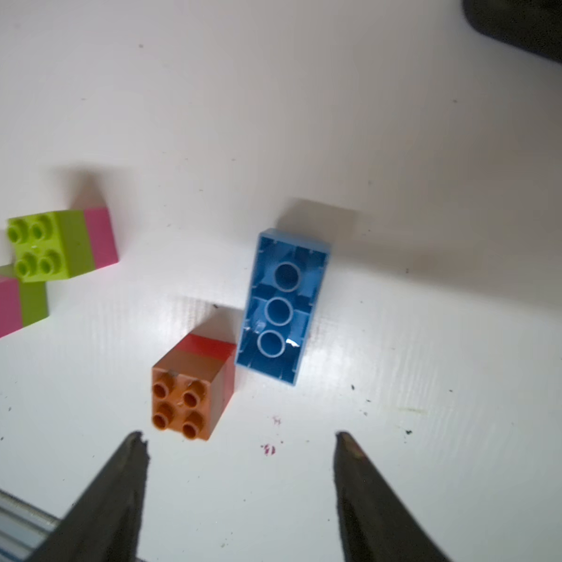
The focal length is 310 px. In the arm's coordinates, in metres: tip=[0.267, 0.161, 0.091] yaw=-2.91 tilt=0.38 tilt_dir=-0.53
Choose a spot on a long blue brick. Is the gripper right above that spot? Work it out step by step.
Long blue brick: at (283, 307)
Spot straight below the gripper: (273, 368)
Offset right in the image ~ 0.003 m
Offset up in the image ~ 0.028 m
Image right, in the arm's axes = (cos(yaw), sin(yaw)) = (cos(-2.91), sin(-2.91)) = (-0.973, -0.230)
Image up, in the arm's axes = (-sin(yaw), cos(yaw)) = (0.230, -0.973)
Move = offset right * image right + offset up * image up = 0.003 * (-0.973, -0.230) + 0.028 * (0.230, -0.973) = (0.004, -0.028) m
New position = tip + move = (0.267, 0.161) + (0.004, -0.028) = (0.271, 0.133) m
Length of the move = sqrt(0.004**2 + (-0.028)**2) = 0.028 m
Lined up (within 0.02 m)? 0.028 >= 0.02, so no
